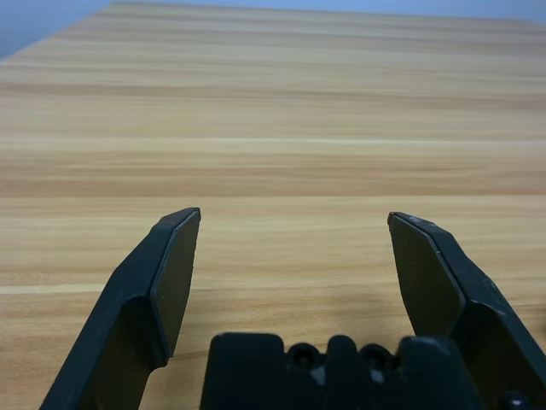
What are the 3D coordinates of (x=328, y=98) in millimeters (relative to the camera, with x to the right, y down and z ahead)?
(58, -117, 361)

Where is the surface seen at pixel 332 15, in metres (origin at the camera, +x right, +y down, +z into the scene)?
(0.103, -0.338, 0.589)

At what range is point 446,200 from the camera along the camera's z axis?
0.795 ft

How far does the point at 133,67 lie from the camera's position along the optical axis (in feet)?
1.268

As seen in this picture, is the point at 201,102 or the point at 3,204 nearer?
the point at 3,204

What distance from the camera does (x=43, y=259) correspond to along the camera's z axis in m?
0.184

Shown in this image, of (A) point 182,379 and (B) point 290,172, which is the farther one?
(B) point 290,172

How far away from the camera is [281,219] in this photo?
21.8 cm

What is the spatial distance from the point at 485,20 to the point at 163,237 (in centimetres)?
78.4

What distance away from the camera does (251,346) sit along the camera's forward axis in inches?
2.39

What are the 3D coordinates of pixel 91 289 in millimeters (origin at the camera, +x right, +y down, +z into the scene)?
(-92, 41, 169)

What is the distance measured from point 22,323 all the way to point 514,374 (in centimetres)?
18.5

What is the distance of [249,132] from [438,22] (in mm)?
514

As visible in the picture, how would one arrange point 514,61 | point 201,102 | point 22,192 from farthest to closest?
point 514,61
point 201,102
point 22,192

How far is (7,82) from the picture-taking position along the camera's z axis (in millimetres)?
347

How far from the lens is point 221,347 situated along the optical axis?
6.1 centimetres

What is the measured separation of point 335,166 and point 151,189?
0.142 m

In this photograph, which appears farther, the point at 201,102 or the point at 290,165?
the point at 201,102

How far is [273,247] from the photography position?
0.199 m

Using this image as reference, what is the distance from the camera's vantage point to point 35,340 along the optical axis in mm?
147

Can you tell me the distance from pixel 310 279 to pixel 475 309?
0.355 ft

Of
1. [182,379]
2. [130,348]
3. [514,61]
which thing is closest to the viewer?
[130,348]
